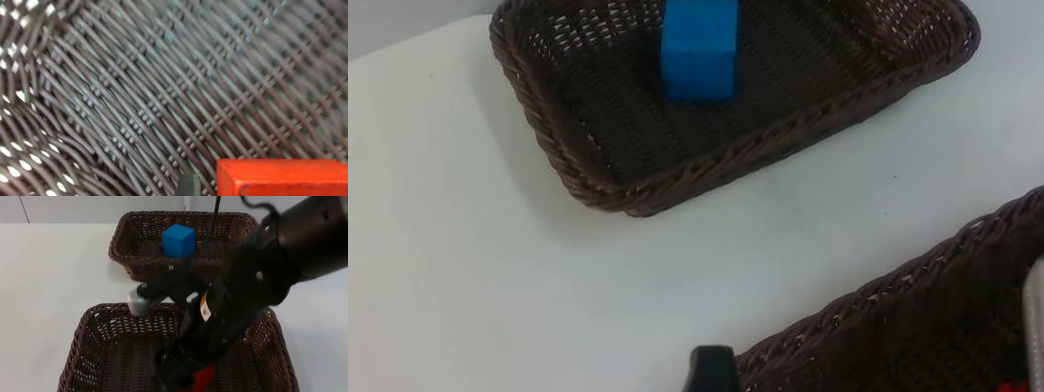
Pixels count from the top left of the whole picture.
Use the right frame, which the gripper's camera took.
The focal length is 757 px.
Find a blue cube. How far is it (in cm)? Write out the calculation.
Position in the image: (699, 46)
Edge pixels: (660, 47), (736, 50)
Apparent size = √((736 - 660)² + (50 - 47)²) = 76 px
Actual size ≈ 4.9 cm
Distance = focal length × actual size / apparent size = 757 × 4.9 / 76 = 48.8 cm
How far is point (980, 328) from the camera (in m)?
0.449
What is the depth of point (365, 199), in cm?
52.5
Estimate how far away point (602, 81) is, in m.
0.551
